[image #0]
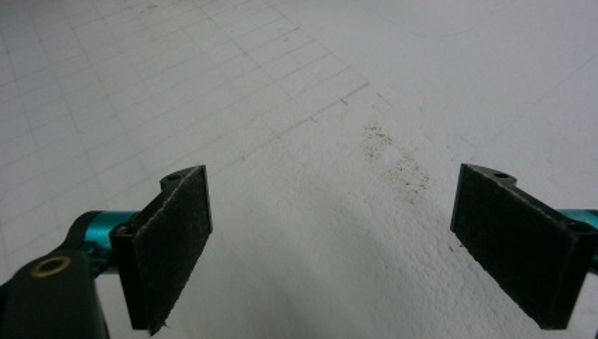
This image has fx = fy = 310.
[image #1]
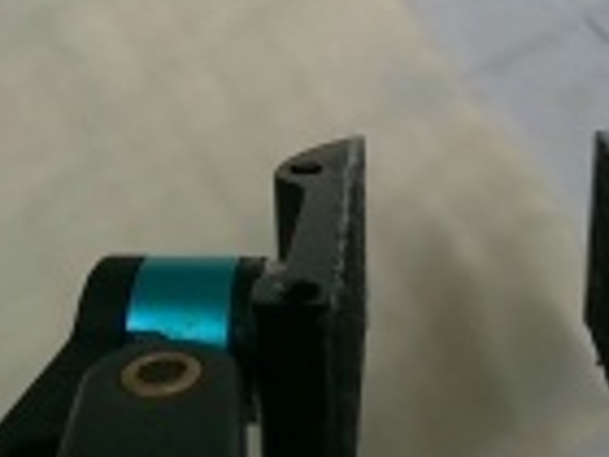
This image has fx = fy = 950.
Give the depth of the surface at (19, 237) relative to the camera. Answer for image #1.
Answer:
Maybe 14.1 cm.
